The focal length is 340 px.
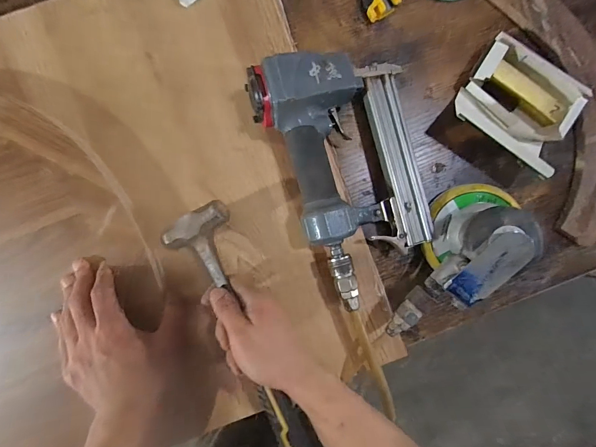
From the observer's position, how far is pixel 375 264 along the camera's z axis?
1.317 ft

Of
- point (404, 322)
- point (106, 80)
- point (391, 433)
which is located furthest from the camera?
point (106, 80)

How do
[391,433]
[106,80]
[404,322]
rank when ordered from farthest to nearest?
[106,80], [404,322], [391,433]

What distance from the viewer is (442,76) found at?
40.0 centimetres

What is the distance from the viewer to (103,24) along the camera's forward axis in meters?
0.39

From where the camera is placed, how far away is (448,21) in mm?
392

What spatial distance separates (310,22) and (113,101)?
24.5cm

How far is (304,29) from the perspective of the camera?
0.39 m

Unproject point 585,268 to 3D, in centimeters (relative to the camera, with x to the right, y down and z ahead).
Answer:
(35.6, 5.5, 41.7)

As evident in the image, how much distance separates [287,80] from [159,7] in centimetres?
19.5

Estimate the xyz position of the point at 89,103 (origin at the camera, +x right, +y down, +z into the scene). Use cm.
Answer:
(-23.8, -13.7, 38.5)

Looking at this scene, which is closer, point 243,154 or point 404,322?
point 404,322

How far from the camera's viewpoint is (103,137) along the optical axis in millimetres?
389

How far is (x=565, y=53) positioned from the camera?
0.40 m

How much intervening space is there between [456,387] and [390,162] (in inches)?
66.75

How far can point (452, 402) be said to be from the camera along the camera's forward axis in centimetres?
164.7

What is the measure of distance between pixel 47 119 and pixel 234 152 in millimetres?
194

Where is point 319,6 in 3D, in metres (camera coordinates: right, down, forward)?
(0.024, -0.250, 0.387)

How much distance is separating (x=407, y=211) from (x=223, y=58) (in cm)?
26.9

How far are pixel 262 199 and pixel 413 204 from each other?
17.1 cm

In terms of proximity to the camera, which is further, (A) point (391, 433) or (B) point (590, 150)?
(B) point (590, 150)

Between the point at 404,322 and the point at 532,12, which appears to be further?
the point at 532,12

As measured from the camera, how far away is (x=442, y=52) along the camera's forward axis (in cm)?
39.6
